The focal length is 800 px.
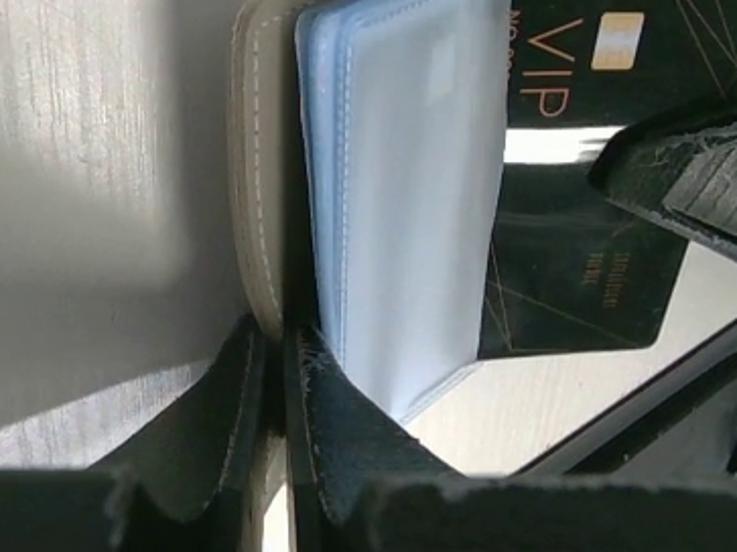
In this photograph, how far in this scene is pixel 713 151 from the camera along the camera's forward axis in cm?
14.7

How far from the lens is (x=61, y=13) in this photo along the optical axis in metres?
0.095

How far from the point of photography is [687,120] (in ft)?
0.488

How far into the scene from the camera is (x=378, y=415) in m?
0.098

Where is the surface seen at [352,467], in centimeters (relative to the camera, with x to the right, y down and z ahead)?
(-0.2, 1.9, 8.0)

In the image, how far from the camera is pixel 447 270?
0.149 metres

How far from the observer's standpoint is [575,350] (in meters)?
0.178

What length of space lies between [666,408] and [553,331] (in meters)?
0.161

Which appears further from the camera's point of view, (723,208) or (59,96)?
(723,208)

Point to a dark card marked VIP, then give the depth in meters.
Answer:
[595, 203], 0.159 meters

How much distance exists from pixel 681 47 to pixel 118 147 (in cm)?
9.8

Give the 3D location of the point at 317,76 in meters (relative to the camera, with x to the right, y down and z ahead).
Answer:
(-0.007, -0.026, 0.104)

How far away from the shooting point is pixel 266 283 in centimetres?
12.1

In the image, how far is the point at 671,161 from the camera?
0.491ft

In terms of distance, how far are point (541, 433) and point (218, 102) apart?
166mm

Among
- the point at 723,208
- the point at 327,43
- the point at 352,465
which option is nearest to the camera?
the point at 352,465

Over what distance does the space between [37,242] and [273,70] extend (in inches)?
1.61

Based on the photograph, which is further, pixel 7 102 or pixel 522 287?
pixel 522 287
